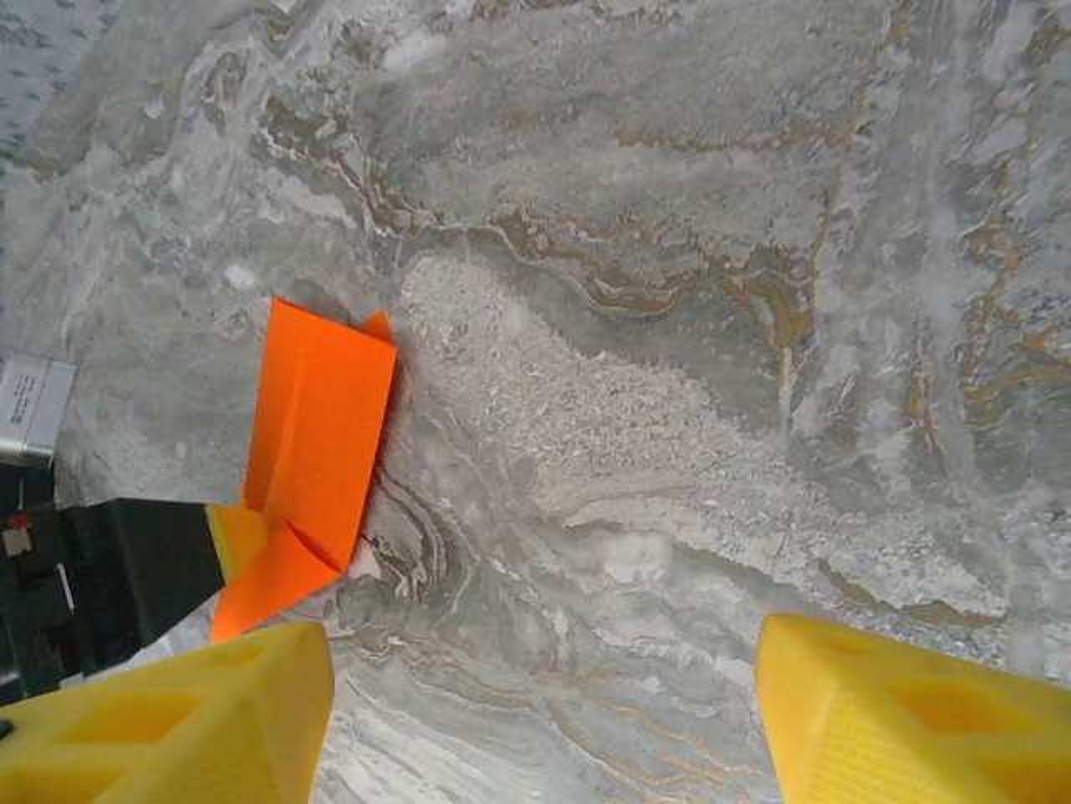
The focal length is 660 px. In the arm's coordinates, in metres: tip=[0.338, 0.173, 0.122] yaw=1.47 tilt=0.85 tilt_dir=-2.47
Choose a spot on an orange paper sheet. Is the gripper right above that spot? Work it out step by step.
Orange paper sheet: pixel (325, 372)
Going straight down, the gripper lands at: (788, 569)
Offset right in the image ≈ -0.183 m
Offset up in the image ≈ 0.074 m
Image right, in the arm's axes = (cos(yaw), sin(yaw)) = (cos(1.47), sin(1.47)) = (0.101, 0.995)
Image up, in the arm's axes = (-sin(yaw), cos(yaw)) = (-0.995, 0.101)
Move = offset right × image right + offset up × image up = -0.183 × (0.101, 0.995) + 0.074 × (-0.995, 0.101) = (-0.092, -0.175) m
Goal = tip + move = (0.338, 0.173) + (-0.092, -0.175) = (0.246, -0.002) m
Distance to move = √((-0.092)² + (-0.175)²) = 0.198 m
Lined up (within 0.02 m)? 0.198 ≥ 0.02, so no
